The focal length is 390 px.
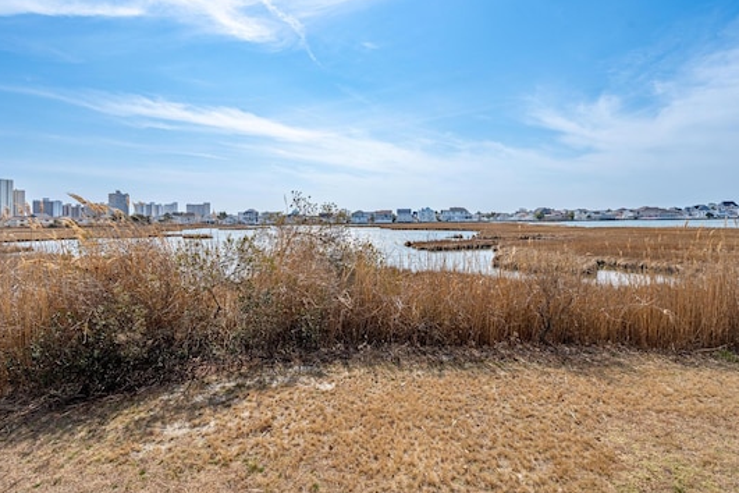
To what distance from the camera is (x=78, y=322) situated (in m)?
2.81

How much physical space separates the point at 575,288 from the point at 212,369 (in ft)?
11.8

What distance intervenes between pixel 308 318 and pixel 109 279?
1.64 meters

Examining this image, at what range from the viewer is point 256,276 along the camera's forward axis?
3720 mm

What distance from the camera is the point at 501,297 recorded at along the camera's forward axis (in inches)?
160

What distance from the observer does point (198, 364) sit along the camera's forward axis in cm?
328

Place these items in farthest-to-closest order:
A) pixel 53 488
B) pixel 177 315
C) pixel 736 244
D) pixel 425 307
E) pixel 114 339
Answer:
pixel 736 244 → pixel 425 307 → pixel 177 315 → pixel 114 339 → pixel 53 488

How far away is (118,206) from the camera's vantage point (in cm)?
389

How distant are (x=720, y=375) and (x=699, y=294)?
46.9 inches

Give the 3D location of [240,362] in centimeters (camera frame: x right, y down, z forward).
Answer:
(-109, 98, 336)

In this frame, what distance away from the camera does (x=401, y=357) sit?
3.53m

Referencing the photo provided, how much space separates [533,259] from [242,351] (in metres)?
3.22

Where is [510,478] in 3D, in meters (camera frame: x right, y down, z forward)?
(0.65, 1.07, 1.83)

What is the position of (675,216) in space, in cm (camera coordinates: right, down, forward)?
(5803, -563, 7384)

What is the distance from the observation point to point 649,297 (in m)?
4.20

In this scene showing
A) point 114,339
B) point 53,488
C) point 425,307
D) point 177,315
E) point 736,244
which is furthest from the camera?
point 736,244

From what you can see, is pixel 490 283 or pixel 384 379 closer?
pixel 384 379

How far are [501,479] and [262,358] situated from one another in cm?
226

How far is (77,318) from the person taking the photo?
2.86 meters

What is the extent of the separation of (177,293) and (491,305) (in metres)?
2.95

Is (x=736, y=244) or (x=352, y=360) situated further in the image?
(x=736, y=244)

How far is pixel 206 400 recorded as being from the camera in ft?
8.80

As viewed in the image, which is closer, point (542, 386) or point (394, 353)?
point (542, 386)
